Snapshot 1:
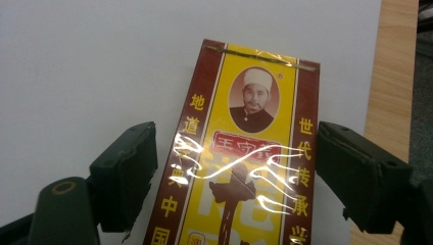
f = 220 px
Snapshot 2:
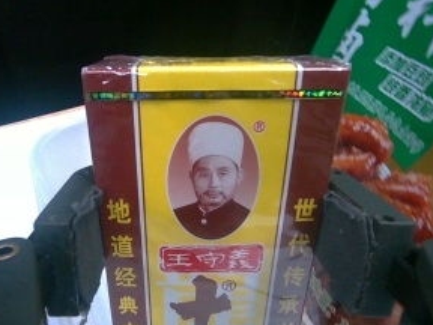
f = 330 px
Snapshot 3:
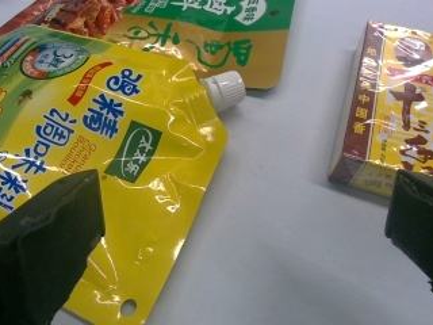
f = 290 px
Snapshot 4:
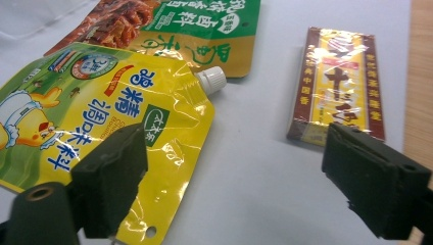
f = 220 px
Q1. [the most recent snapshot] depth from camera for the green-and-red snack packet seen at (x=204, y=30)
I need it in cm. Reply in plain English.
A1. Approximately 25.0 centimeters.

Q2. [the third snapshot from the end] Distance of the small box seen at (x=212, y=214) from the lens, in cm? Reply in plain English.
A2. The small box seen at (x=212, y=214) sits about 8.6 centimeters away.

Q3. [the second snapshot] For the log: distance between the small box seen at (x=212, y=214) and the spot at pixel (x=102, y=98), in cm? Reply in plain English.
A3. Roughly 4.0 centimeters in a straight line.

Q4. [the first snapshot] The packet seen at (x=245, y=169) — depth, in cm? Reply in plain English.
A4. Roughly 8.7 centimeters from the viewpoint.

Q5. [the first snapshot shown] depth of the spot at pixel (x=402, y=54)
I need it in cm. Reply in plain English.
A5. The camera is 16.8 centimeters from the spot at pixel (x=402, y=54).

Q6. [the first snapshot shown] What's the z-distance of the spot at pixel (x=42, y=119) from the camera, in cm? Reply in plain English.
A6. Roughly 11.5 centimeters from the viewpoint.

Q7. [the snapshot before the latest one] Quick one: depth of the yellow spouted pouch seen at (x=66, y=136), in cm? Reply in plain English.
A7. That's 16.0 centimeters.

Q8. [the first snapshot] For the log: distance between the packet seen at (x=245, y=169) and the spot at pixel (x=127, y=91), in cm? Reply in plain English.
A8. It's about 7.9 centimeters.

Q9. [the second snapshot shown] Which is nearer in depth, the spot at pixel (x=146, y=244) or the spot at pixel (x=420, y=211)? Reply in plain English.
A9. The spot at pixel (x=146, y=244).

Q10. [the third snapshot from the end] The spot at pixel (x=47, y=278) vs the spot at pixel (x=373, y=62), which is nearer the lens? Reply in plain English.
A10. The spot at pixel (x=47, y=278) is the nearer one.

